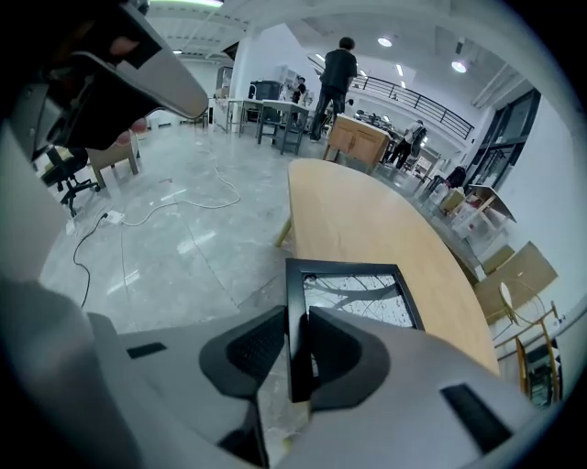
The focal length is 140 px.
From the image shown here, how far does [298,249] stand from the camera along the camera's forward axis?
0.157m

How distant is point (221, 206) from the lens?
2.763 ft

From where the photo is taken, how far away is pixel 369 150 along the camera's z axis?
1.195 meters

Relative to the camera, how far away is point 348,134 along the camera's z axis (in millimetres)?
1243

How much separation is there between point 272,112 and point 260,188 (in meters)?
2.496

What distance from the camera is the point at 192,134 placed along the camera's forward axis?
212.5 cm

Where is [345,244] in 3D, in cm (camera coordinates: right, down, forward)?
(6.7, 0.7, 18.3)

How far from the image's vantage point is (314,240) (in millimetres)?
173

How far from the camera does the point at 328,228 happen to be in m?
0.197

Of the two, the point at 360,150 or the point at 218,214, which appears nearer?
the point at 218,214

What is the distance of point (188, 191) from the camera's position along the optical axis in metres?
0.862

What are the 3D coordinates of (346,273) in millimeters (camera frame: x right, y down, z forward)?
(46, 32, 122)

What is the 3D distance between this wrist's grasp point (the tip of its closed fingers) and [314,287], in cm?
2.6

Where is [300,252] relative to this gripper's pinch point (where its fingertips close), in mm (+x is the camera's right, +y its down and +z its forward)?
(12, -38, 48)

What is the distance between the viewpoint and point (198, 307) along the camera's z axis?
0.435 meters

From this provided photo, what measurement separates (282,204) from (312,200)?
2.661 feet

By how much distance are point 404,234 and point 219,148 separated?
2.316m

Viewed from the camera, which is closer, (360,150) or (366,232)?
(366,232)

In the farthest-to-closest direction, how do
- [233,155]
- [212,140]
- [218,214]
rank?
1. [212,140]
2. [233,155]
3. [218,214]

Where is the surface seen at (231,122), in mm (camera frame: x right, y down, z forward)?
(-1524, -2755, 2516)

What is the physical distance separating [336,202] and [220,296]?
1.758 feet

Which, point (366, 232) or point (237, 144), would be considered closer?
point (366, 232)

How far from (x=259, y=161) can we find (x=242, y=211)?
1.040 m

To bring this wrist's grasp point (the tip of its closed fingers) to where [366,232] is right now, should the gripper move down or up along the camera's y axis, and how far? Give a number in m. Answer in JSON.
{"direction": "up", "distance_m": 0.064}

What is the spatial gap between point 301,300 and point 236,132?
3967 mm

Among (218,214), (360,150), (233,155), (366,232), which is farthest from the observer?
(233,155)

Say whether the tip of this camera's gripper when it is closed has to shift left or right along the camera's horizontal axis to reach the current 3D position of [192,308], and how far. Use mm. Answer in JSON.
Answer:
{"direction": "left", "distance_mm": 391}
